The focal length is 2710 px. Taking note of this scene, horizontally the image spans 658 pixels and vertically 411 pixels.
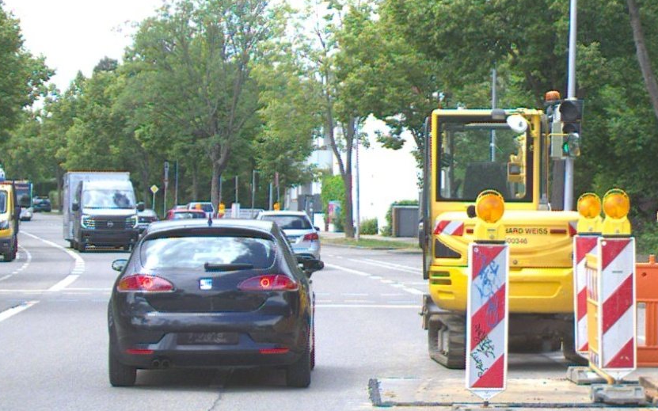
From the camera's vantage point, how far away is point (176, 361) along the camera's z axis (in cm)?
2231

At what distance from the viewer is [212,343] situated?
72.5ft

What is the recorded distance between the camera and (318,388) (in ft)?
74.2

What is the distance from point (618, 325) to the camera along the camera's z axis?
23.2 metres

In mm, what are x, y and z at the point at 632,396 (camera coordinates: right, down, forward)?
(2348, 1472, 21042)

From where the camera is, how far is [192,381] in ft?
79.2

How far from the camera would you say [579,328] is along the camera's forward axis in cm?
2671

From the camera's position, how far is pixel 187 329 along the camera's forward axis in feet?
72.5

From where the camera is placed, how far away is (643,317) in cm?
2125

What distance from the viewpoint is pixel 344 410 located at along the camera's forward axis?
20.7m
